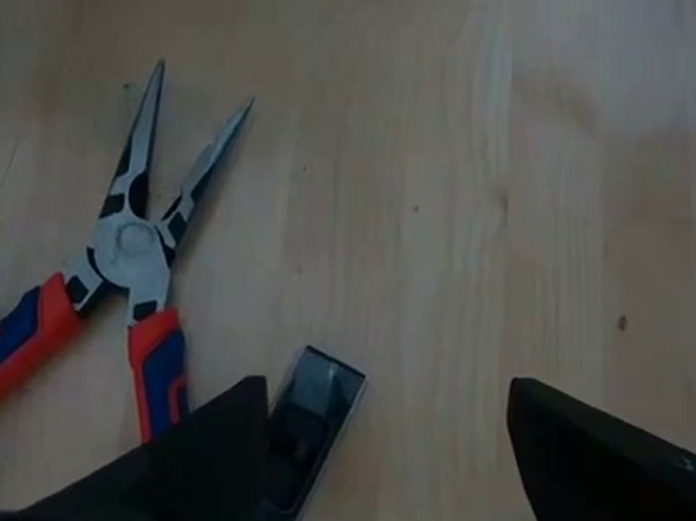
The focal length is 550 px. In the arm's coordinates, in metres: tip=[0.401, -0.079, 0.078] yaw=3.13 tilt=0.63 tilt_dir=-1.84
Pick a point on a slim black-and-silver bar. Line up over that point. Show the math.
Slim black-and-silver bar: at (304, 439)
Where the gripper would land: (326, 414)
Offset right in the picture ≈ -0.008 m
Offset up in the picture ≈ -0.008 m
Picture right, in the arm's axes = (cos(yaw), sin(yaw)) = (cos(3.13), sin(3.13)) = (-1.000, 0.012)
Picture up, in the arm's axes = (-sin(yaw), cos(yaw)) = (-0.012, -1.000)
Move = offset right × picture right + offset up × picture up = -0.008 × (-1.000, 0.012) + (-0.008) × (-0.012, -1.000) = (0.008, 0.008) m
Target = tip + move = (0.401, -0.079) + (0.008, 0.008) = (0.409, -0.071) m
Length of the move = √(0.008² + 0.008²) = 0.011 m
Lined up before the move (within 0.02 m)? 0.011 < 0.02, so yes
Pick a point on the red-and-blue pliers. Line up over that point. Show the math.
Red-and-blue pliers: at (131, 252)
Where the gripper would land: (326, 414)
Offset right in the picture ≈ -0.064 m
Offset up in the picture ≈ 0.049 m
Picture right, in the arm's axes = (cos(yaw), sin(yaw)) = (cos(3.13), sin(3.13)) = (-1.000, 0.012)
Picture up, in the arm's axes = (-sin(yaw), cos(yaw)) = (-0.012, -1.000)
Move = offset right × picture right + offset up × picture up = -0.064 × (-1.000, 0.012) + 0.049 × (-0.012, -1.000) = (0.063, -0.050) m
Target = tip + move = (0.401, -0.079) + (0.063, -0.050) = (0.464, -0.129) m
Length of the move = √(0.063² + (-0.050)²) = 0.080 m
Lined up before the move (within 0.02 m)? 0.080 ≥ 0.02, so no
